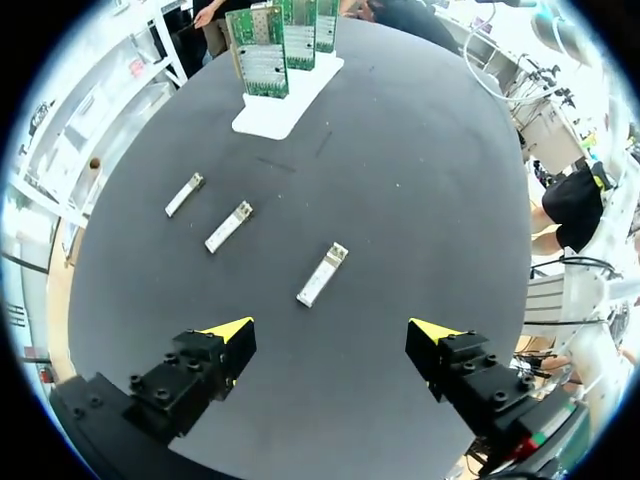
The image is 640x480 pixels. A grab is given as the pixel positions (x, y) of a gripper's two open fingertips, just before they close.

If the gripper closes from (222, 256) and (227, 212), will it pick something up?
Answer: No

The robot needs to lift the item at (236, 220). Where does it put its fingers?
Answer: [[222, 215], [240, 238]]

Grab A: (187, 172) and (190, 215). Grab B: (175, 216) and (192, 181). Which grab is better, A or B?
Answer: A

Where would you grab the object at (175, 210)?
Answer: [[179, 188], [192, 205]]

